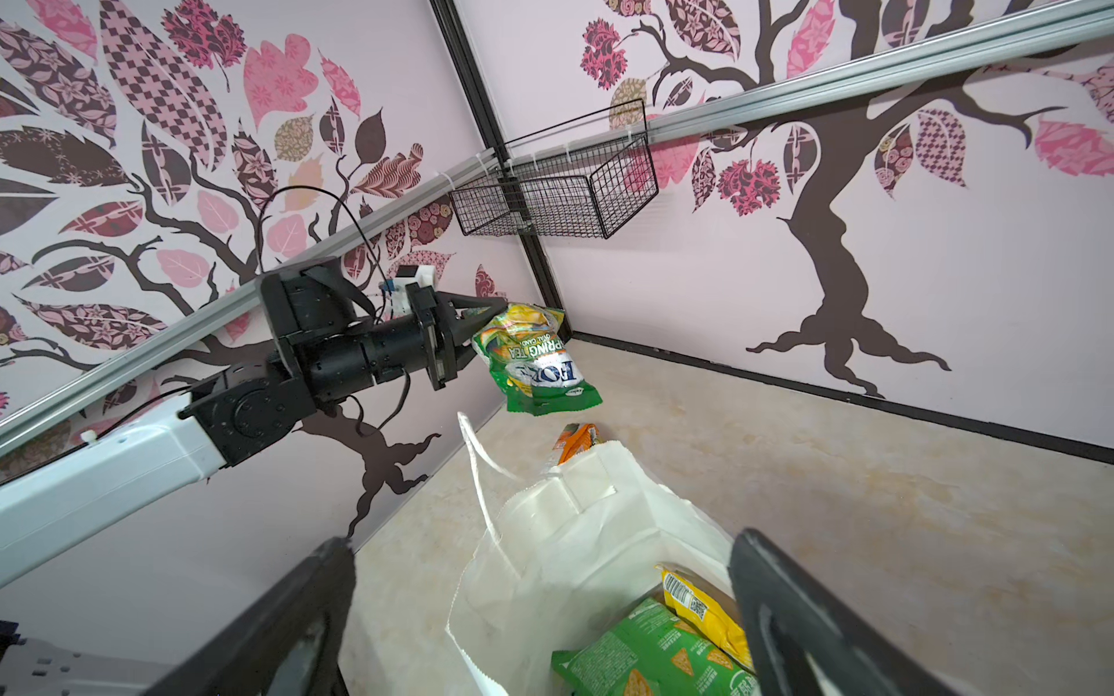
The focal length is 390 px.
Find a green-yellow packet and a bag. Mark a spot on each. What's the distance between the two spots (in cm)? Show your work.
Green-yellow packet: at (537, 361), depth ~ 40.5 cm
Bag: at (573, 543), depth ~ 36.6 cm
Offset in the image plane ~ 16.1 cm
Depth offset = 40.5 - 36.6 = 3.9 cm
Distance = sqrt(offset in the image plane**2 + depth offset**2) = sqrt(16.1**2 + 3.9**2) = 16.6 cm
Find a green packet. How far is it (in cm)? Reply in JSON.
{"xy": [644, 657], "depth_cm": 33.6}
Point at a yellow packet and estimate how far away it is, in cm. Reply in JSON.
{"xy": [700, 602], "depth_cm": 36.6}
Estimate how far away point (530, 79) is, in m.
0.703
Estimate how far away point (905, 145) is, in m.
0.435
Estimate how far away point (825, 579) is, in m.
0.425
